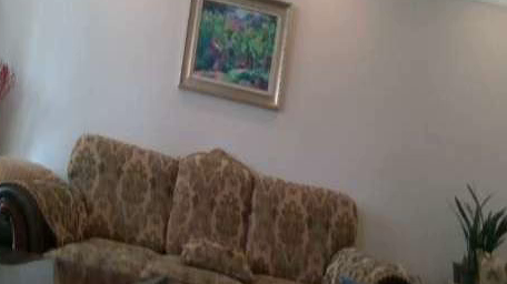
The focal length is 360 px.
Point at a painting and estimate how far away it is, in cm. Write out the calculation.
Location: (238, 29)
Edges: (187, 38), (285, 52)
Size in pixels = sqrt((285 - 187)**2 + (52 - 38)**2) = 99 px
True size ~ 78.1 cm
Depth = focal length * true size / size in pixels = 360 * 78.1 / 99 = 284.0 cm
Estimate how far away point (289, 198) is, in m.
2.545
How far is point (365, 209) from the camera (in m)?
2.858
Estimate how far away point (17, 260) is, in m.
1.377
